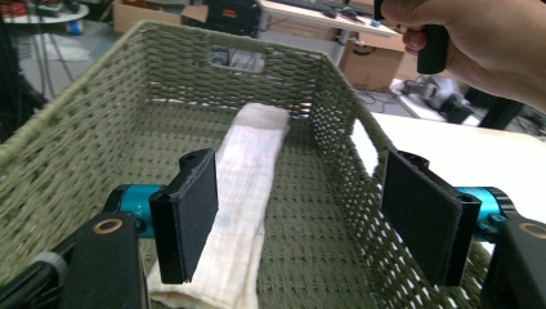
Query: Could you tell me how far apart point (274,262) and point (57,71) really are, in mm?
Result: 2086 mm
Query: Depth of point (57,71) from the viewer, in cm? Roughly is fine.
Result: 173 cm
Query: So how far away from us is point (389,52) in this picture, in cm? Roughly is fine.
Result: 233 cm
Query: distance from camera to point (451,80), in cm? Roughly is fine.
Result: 247 cm
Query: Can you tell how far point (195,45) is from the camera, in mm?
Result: 387 mm
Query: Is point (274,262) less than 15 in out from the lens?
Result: yep
